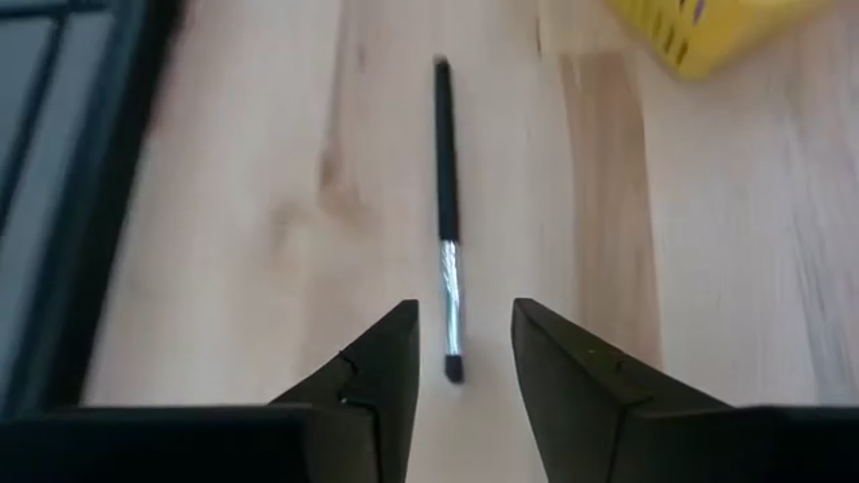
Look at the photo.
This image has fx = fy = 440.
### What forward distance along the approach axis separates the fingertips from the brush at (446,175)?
~75 millimeters

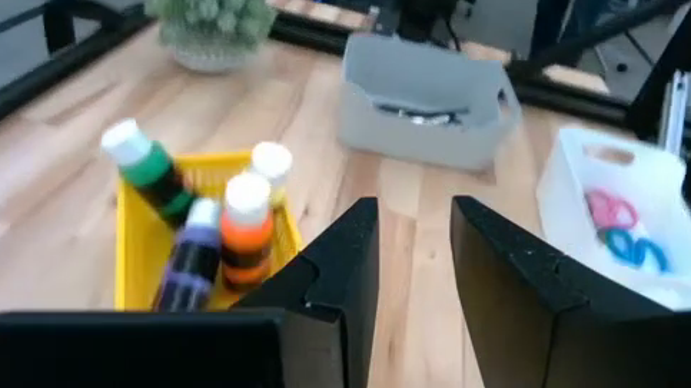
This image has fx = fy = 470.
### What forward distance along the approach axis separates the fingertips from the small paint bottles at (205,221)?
~189 millimeters

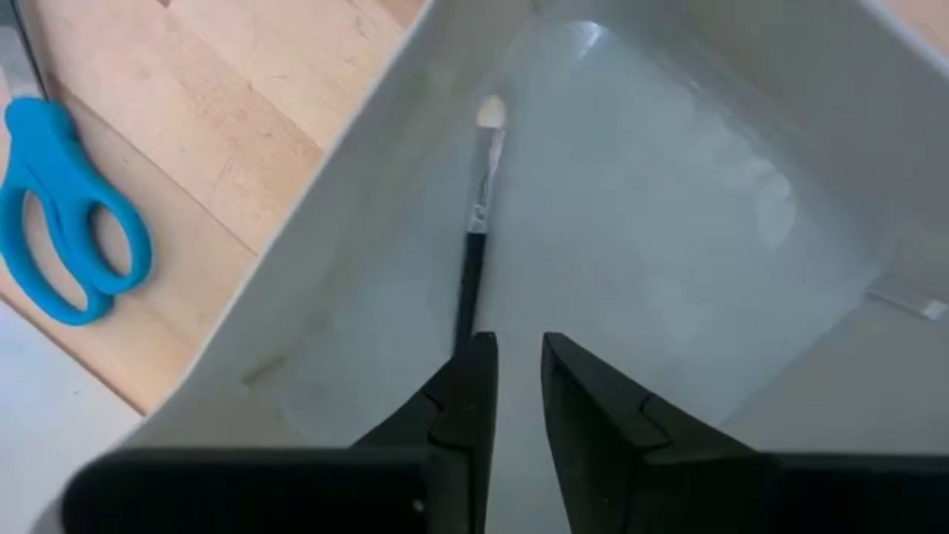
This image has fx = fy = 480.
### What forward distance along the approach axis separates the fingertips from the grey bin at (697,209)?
~38 millimeters

